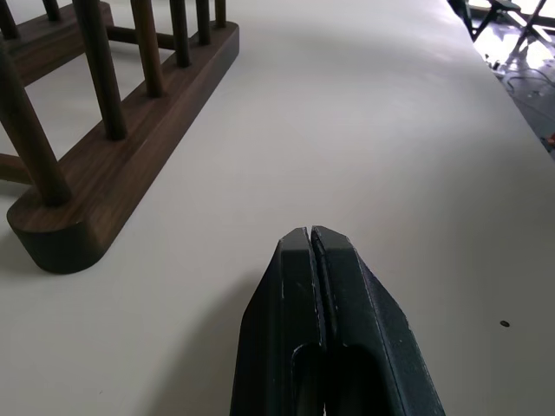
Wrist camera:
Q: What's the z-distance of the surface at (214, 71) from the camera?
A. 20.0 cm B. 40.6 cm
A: A
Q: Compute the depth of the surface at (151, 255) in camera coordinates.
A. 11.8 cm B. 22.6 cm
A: A
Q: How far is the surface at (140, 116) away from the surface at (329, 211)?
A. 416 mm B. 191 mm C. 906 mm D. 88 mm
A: D
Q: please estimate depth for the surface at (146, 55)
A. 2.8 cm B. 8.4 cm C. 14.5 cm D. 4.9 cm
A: C
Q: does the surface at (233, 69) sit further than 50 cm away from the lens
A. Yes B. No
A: B
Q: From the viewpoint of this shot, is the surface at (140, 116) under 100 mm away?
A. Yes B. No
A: B
